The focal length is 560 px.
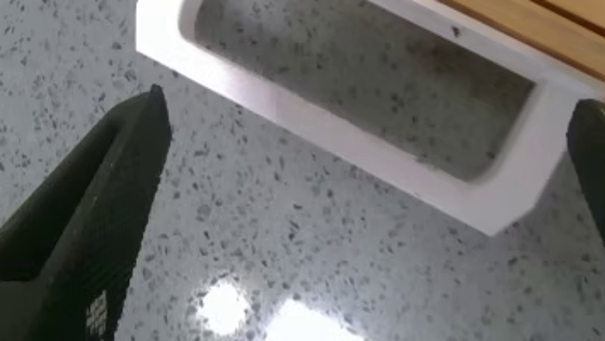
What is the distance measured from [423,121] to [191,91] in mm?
95

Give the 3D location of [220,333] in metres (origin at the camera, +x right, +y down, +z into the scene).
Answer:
(-0.033, 0.066, 0.232)

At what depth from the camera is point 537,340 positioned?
21.4cm

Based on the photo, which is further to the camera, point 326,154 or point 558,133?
point 326,154

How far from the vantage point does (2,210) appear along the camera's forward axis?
0.798ft

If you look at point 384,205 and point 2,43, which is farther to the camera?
point 2,43

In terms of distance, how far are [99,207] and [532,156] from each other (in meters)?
0.13

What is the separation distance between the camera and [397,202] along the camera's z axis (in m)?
0.22

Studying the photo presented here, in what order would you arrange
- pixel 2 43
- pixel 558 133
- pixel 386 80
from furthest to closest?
pixel 2 43 > pixel 386 80 > pixel 558 133

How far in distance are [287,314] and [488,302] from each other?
0.08m

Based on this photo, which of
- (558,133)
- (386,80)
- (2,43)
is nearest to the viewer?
(558,133)

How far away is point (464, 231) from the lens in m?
0.21

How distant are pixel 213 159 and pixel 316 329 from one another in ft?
0.26

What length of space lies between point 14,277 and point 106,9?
0.18 m

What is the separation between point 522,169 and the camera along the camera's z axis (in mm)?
170

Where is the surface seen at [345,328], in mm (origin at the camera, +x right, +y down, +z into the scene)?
(17, 63, 224)

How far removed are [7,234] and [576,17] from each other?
0.434ft

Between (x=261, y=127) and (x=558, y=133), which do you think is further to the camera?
(x=261, y=127)

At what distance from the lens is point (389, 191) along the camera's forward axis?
0.22 meters

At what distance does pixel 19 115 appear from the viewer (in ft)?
0.79

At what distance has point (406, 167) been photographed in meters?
0.17

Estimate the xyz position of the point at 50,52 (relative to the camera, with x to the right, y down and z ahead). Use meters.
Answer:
(-0.107, -0.050, 0.236)

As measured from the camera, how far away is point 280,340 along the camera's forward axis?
0.749 ft
